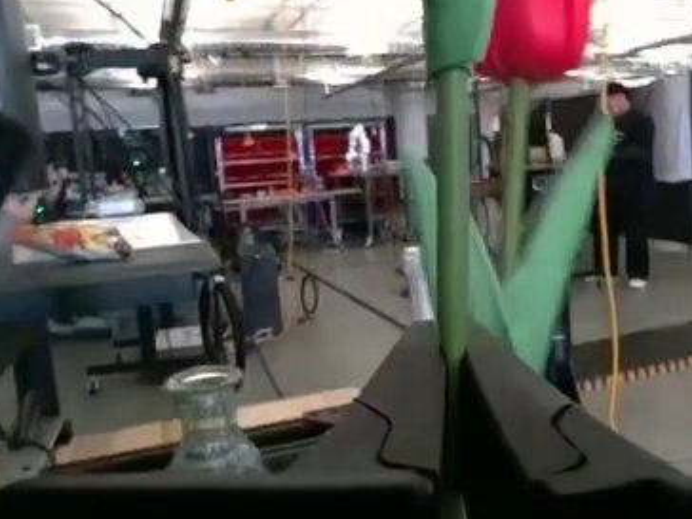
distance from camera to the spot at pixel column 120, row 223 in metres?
About 1.25 m.
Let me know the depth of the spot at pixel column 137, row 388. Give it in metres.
About 3.28 m.
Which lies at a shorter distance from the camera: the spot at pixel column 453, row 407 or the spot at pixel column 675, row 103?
The spot at pixel column 453, row 407.
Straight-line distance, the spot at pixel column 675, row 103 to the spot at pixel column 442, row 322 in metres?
About 5.70 m.
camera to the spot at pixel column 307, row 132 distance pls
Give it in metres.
About 5.25 m.
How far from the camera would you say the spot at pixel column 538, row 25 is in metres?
About 0.14 m.
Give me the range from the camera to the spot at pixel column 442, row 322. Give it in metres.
About 0.09 m.
